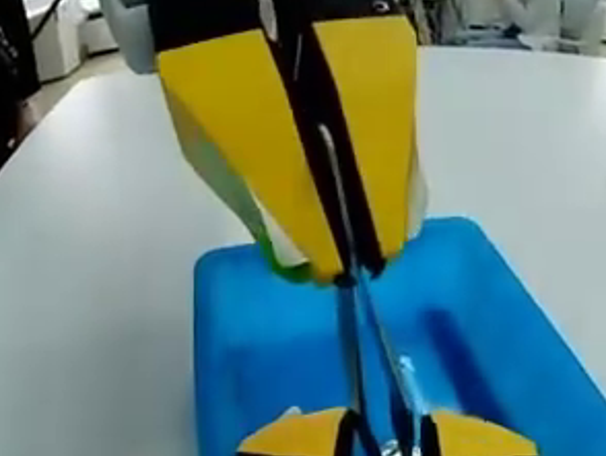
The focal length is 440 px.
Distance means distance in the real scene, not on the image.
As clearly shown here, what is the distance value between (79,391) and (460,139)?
35.6cm

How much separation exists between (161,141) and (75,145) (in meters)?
0.108

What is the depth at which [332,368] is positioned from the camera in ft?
0.619

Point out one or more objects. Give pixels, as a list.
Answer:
- tweezers [351, 333]

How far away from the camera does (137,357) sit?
0.199m

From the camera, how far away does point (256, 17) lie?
3.26 inches

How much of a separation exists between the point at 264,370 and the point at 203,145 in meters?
0.135

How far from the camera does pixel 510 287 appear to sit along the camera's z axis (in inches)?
6.07

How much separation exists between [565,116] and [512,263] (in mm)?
298

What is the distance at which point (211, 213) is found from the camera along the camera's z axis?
11.61 inches

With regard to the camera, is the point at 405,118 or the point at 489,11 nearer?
the point at 405,118

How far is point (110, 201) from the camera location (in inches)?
12.52

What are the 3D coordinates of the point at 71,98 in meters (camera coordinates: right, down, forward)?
(-0.345, -0.180, 0.551)

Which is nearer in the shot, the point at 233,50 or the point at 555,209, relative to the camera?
the point at 233,50

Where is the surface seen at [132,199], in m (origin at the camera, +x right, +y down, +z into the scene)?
(-0.132, -0.021, 0.318)

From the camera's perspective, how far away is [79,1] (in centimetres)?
347.7

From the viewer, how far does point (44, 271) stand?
253 millimetres

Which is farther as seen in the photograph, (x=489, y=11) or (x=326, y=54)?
(x=489, y=11)
